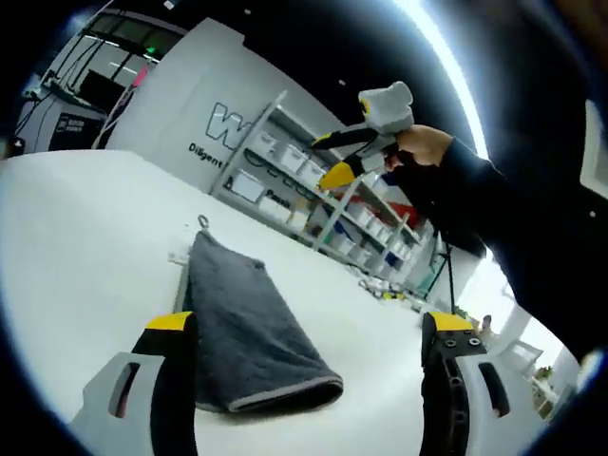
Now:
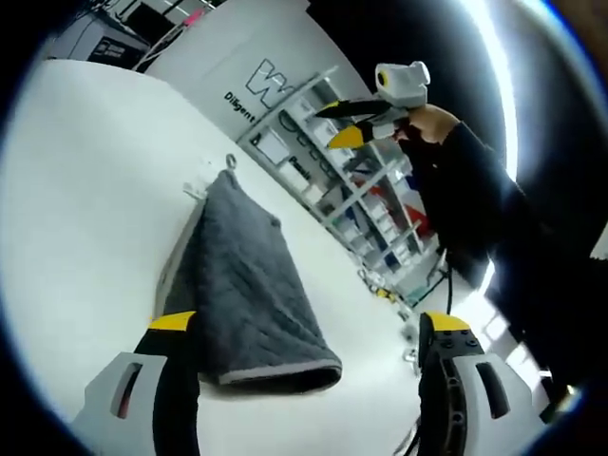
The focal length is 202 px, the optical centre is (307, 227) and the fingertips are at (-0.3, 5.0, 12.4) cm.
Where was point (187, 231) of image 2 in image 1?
[180, 297]
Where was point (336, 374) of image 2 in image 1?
[337, 388]
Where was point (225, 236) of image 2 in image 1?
[211, 293]
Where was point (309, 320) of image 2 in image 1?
[304, 346]
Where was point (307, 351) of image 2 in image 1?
[303, 373]
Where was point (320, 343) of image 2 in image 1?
[316, 364]
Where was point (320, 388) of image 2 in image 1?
[325, 402]
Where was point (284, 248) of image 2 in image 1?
[271, 286]
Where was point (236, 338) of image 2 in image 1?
[235, 374]
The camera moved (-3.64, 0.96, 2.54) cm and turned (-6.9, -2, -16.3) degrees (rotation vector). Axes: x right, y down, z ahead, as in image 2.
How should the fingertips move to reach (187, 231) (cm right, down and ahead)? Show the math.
In image 1: (180, 297)
Lens distortion: too large to triangulate
Depth by eye ≈ 18.9 cm
Right of the camera ≈ -12.9 cm
Down from the camera ≈ 0.4 cm
Offset = (right, down, depth) − fingertips = (-12.9, 0.4, 18.9) − (-0.3, 5.0, 12.4) = (-12.6, -4.6, 6.5) cm
Would the fingertips close on that exact spot? no
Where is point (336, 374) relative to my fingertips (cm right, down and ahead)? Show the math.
In image 1: (337, 388)
Lens distortion: too large to triangulate
Depth by eye ≈ 16.1 cm
Right of the camera ≈ 2.9 cm
Down from the camera ≈ 14.7 cm
Offset = (right, down, depth) − fingertips = (2.9, 14.7, 16.1) − (-0.3, 5.0, 12.4) = (3.2, 9.7, 3.7) cm
Would the fingertips close on that exact spot? no
